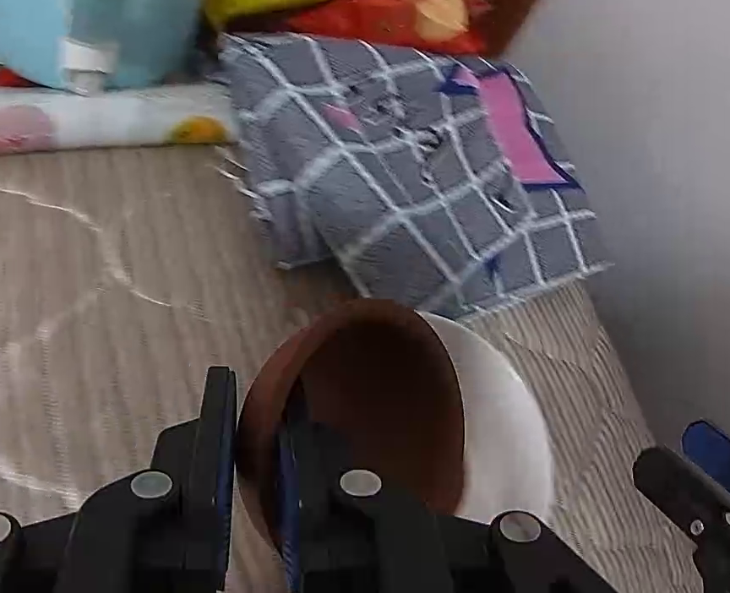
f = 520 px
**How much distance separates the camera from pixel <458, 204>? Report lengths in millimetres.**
About 328 mm from the camera.

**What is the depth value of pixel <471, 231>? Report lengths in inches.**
The depth is 12.8 in.

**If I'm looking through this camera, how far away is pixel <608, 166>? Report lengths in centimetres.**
It's 49.4 cm away.

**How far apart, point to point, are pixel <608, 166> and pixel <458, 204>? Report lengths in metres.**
Estimated: 0.271 m.

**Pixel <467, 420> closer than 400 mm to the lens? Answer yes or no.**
Yes

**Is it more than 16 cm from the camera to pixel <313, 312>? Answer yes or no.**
Yes

